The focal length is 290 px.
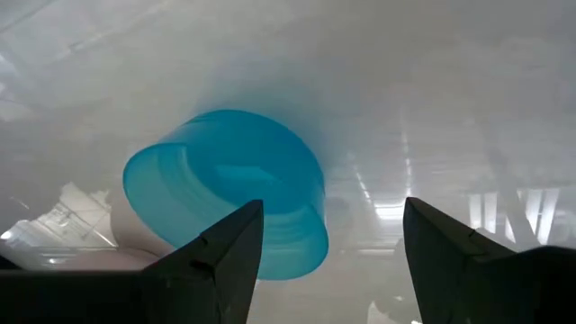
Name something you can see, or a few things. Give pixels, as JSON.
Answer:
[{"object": "bowl", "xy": [229, 194]}]

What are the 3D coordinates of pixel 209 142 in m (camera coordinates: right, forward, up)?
(-0.036, 0.132, 0.009)

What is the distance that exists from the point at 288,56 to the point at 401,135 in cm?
6.5

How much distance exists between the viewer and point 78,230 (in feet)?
0.951

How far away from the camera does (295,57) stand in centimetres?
12.6

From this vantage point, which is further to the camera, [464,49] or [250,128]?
[250,128]

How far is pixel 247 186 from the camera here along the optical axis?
0.140 m

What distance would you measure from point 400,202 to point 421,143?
0.042 meters

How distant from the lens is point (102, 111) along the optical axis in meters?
0.175

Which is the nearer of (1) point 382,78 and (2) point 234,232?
(2) point 234,232

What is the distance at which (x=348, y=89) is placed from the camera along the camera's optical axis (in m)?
0.130

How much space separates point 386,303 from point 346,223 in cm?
9.9

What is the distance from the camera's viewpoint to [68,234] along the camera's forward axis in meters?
0.301

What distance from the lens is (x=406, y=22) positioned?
106 mm

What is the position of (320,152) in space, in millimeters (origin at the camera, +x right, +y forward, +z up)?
(17, 157, 6)

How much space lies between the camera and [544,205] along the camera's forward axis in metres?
0.142

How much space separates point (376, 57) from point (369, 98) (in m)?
0.019

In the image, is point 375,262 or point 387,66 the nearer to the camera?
point 387,66
